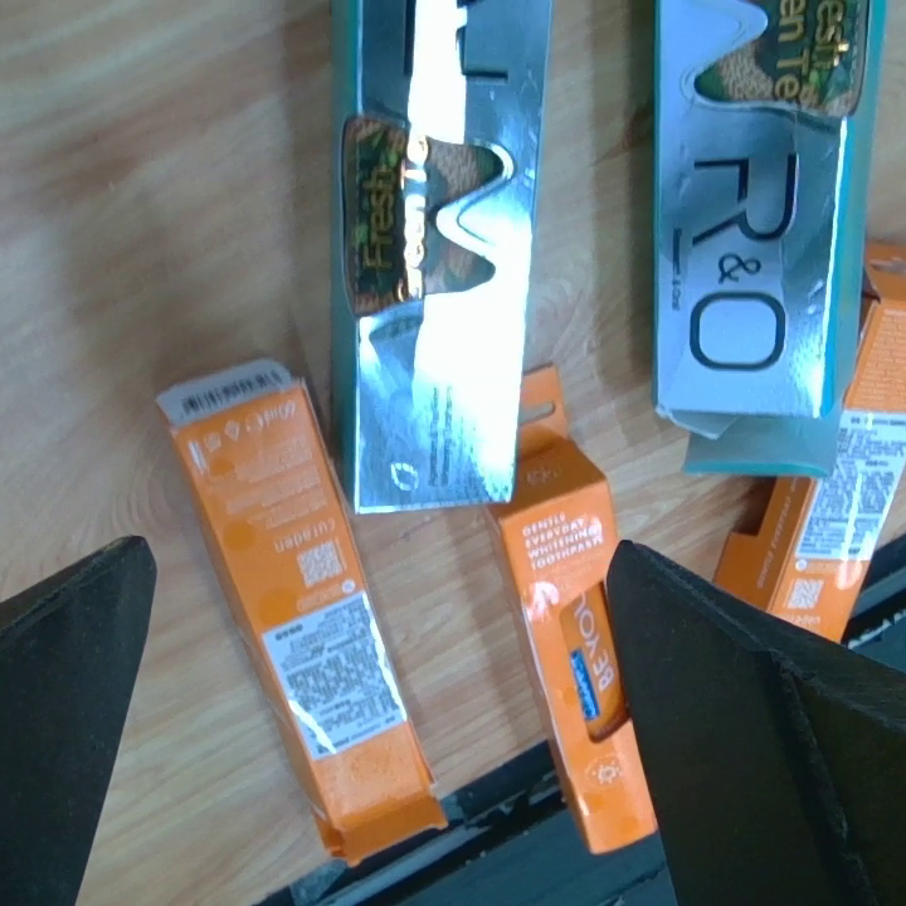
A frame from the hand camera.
(1) Looking at the picture, what's the actual width of the orange box at (240, 417)? Report lengths in centimeters.
Solution: 4cm
(2) Tell me how far into the scene the orange box at (240, 417) sits, measured from the camera.
A) 12cm
B) 21cm
Solution: B
